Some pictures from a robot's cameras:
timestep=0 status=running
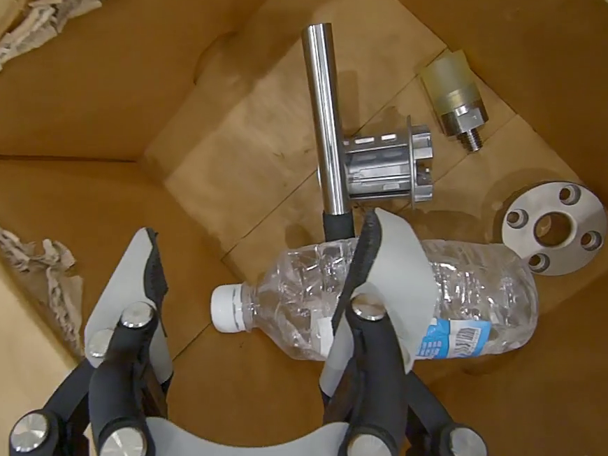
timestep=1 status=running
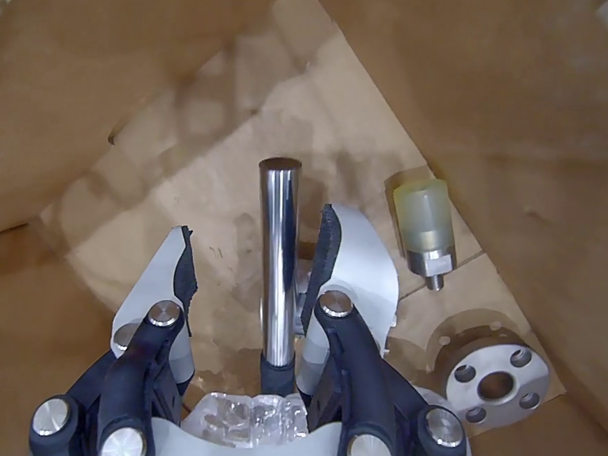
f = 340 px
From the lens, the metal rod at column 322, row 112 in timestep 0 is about 8 in away.
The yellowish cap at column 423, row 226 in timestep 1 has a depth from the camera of 7 in.
